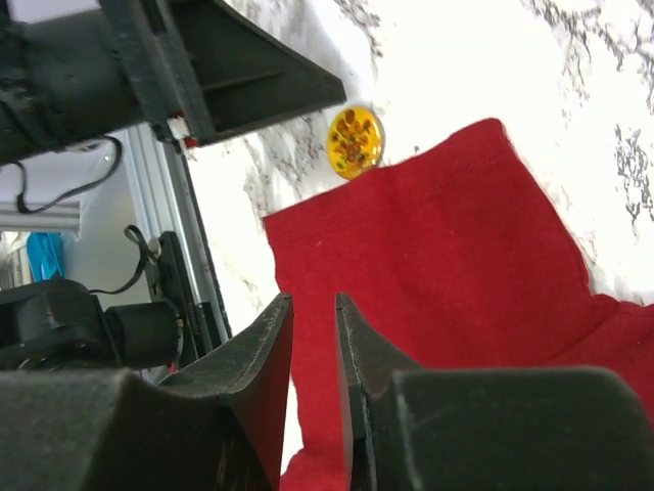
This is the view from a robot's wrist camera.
Judging by eye, pixel x=416, y=340 is 220 millimetres from the camera.
The Euclidean distance from pixel x=81, y=101 to pixel x=448, y=278 measures 199 millimetres.
Relative to the camera, pixel x=81, y=101 sits at a depth of 188 millimetres.
Seen from the camera, of pixel x=329, y=316 and pixel x=565, y=310 the further one is pixel x=329, y=316.
Of pixel x=448, y=278 and pixel x=634, y=373, the camera is closer to pixel x=634, y=373.
Pixel x=290, y=64 is at a depth of 204 millimetres.
